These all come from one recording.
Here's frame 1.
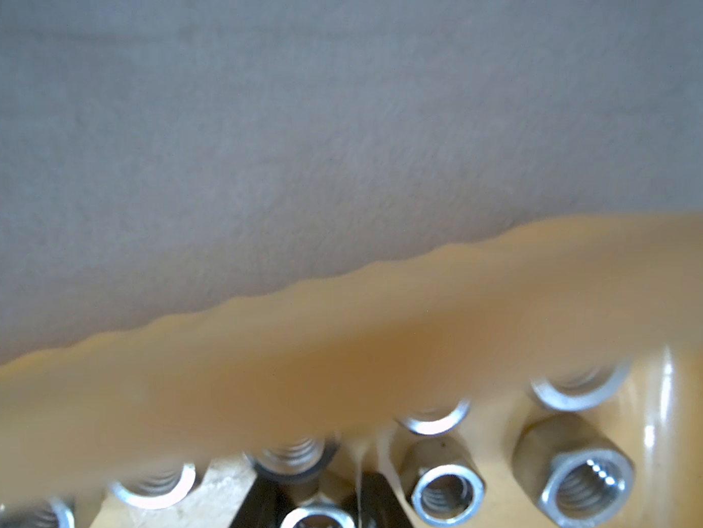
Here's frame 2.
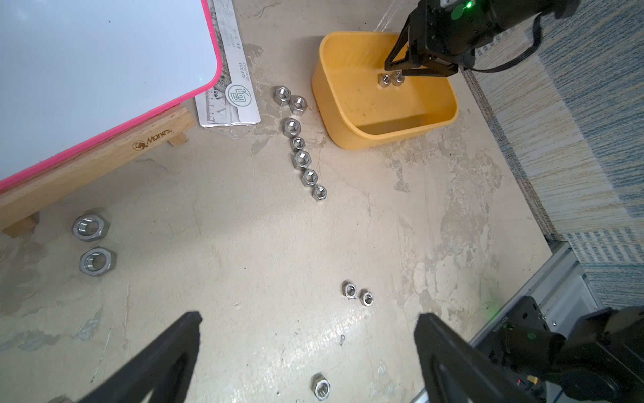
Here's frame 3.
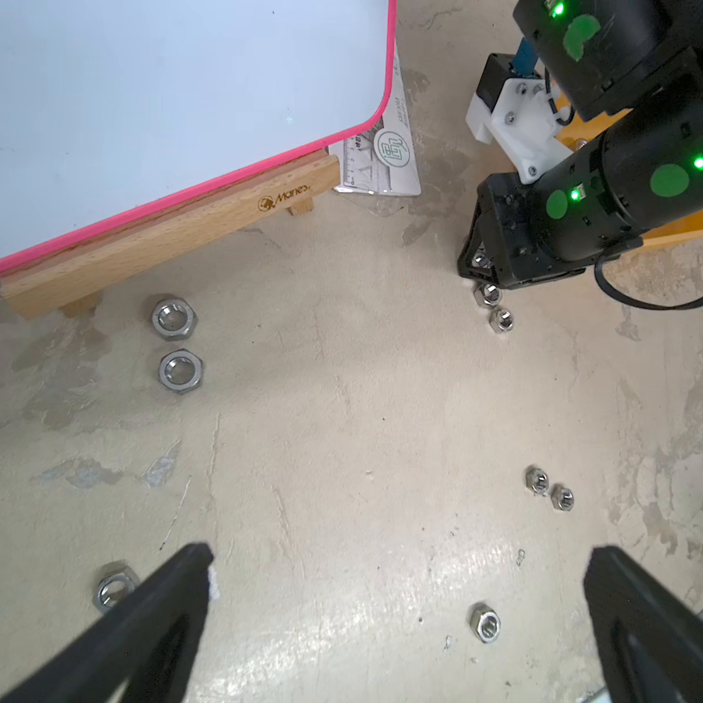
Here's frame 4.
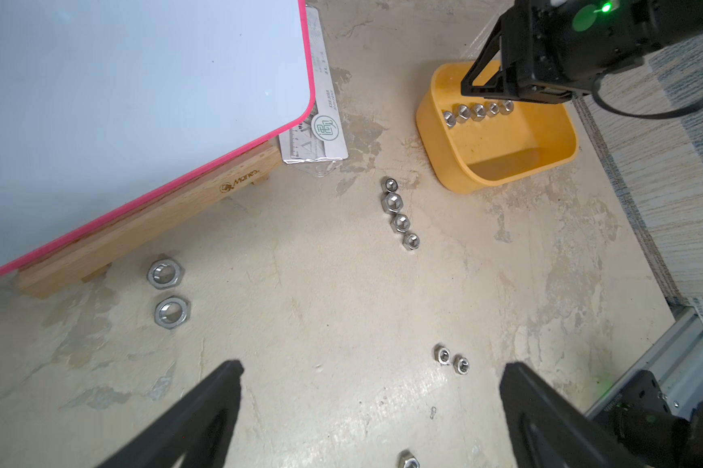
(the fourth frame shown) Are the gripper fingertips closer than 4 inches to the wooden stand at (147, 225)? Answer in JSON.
{"estimate": false}
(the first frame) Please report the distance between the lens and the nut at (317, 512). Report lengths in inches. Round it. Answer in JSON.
{"estimate_in": 3}
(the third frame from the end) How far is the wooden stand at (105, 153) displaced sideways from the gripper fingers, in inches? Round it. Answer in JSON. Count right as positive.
{"right_in": -7}
